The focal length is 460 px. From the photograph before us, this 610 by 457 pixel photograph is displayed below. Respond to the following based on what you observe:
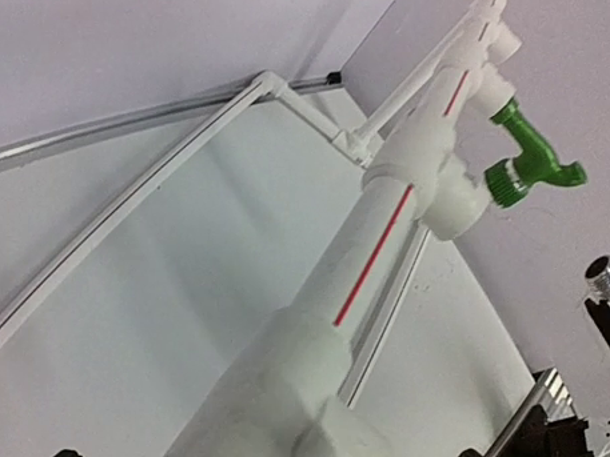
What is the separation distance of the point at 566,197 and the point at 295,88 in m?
0.531

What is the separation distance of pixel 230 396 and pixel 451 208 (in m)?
0.142

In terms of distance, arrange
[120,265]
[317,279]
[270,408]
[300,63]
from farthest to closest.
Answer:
[300,63]
[120,265]
[317,279]
[270,408]

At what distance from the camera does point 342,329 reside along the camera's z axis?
14.8cm

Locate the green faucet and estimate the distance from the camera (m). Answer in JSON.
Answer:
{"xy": [525, 156], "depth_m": 0.336}

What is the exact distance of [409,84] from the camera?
2.126 ft

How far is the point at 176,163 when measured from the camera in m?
0.599

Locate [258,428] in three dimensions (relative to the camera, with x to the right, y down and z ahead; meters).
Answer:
(-0.012, 0.054, 0.113)

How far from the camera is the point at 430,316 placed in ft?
2.349

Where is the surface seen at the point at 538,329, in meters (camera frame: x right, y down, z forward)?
(0.450, 0.189, 0.782)

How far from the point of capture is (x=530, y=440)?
25.20 inches

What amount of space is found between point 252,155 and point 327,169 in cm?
13.4

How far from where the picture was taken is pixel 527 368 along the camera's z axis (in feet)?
2.683

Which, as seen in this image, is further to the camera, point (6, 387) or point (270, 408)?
point (6, 387)

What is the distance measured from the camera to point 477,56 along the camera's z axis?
0.309 metres

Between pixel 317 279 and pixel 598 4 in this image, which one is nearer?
pixel 317 279

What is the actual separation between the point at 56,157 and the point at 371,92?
2.009 feet

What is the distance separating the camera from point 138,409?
445 mm
